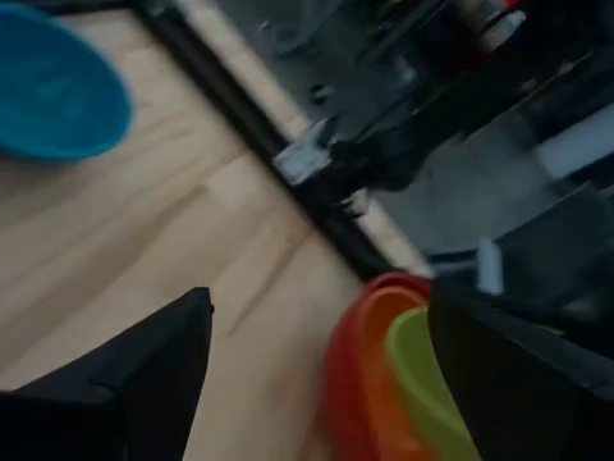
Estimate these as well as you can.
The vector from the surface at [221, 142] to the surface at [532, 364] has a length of 20.7 in.
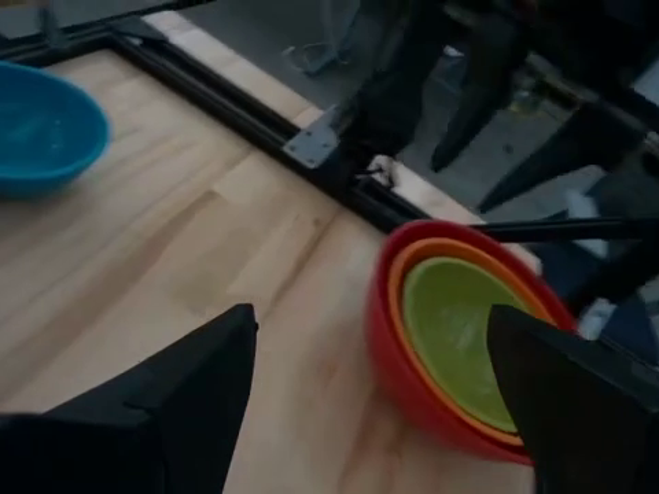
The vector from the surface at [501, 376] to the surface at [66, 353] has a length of 14.0 in.
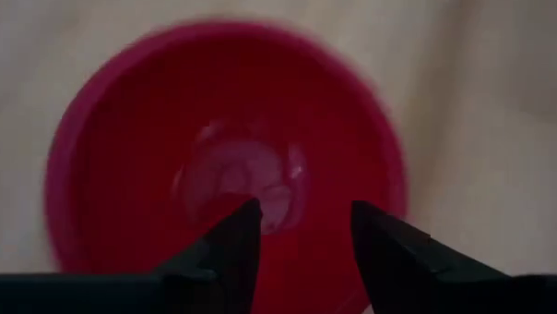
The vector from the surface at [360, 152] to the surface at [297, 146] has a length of 1.1 in.
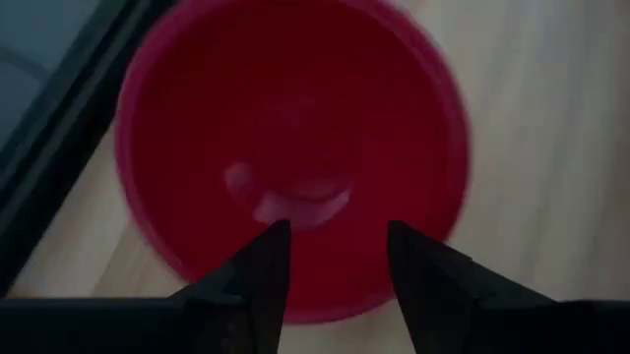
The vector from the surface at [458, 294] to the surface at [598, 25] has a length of 7.3 in.
